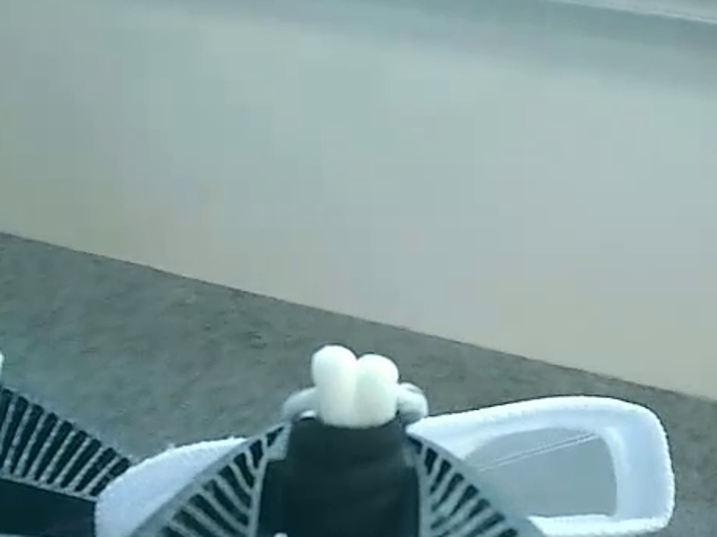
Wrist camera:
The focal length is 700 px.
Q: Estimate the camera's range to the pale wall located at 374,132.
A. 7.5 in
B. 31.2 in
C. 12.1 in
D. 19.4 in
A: D
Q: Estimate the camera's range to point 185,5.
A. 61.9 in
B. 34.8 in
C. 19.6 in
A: C
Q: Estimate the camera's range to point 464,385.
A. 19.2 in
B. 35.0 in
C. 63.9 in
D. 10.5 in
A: A
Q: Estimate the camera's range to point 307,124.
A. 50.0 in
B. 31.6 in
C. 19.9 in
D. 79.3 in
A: C
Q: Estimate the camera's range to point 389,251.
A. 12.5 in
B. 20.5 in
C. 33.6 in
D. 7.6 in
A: B
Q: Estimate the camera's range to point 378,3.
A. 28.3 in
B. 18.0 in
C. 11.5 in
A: B
